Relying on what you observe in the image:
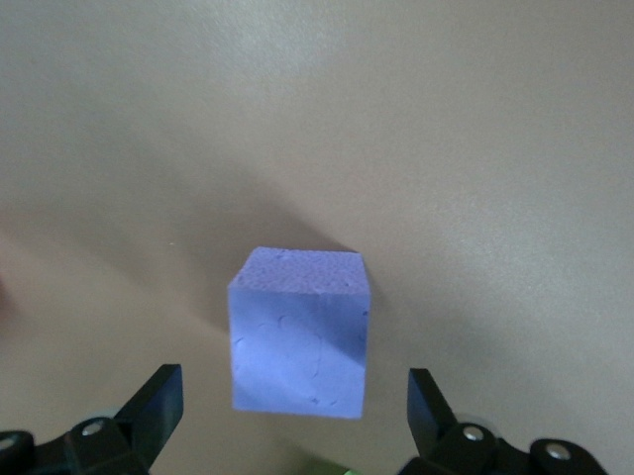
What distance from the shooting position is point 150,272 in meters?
0.221

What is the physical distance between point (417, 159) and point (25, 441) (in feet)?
0.627

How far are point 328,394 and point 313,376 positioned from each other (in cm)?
1.1

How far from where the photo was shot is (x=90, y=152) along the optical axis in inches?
8.07

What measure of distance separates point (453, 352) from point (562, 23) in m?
0.184

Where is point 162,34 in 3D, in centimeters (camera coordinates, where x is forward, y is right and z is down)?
(19.1, -7.9, -10.4)

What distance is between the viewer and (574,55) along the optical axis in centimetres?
19.1

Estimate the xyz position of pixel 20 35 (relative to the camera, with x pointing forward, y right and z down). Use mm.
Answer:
(192, -150, -104)

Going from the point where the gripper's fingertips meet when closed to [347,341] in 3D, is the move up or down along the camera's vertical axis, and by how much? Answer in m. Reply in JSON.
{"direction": "up", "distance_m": 0.020}

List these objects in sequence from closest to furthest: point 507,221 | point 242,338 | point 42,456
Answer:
point 42,456
point 242,338
point 507,221

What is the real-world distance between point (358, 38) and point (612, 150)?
0.147 m

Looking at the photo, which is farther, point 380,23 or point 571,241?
point 571,241

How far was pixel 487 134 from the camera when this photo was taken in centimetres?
20.1

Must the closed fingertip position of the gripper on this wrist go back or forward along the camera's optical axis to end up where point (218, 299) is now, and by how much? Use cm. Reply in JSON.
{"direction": "forward", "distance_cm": 6.0}

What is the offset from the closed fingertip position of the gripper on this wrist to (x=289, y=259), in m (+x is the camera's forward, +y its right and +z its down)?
(0.033, -0.005, -0.053)

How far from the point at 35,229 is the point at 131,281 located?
0.060 meters

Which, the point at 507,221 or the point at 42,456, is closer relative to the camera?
the point at 42,456

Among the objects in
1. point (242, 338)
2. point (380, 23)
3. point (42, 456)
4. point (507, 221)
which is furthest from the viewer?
point (507, 221)

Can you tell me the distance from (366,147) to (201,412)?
0.626 feet

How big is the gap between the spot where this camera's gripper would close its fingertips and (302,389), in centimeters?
0.4

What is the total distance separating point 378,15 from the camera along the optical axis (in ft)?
0.617

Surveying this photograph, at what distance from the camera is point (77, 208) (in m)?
0.212

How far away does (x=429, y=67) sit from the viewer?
0.634ft

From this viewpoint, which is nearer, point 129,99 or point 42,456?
point 42,456

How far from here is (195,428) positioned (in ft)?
0.805

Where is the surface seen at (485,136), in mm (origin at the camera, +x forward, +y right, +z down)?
(201, 87, -56)

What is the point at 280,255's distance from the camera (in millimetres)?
202
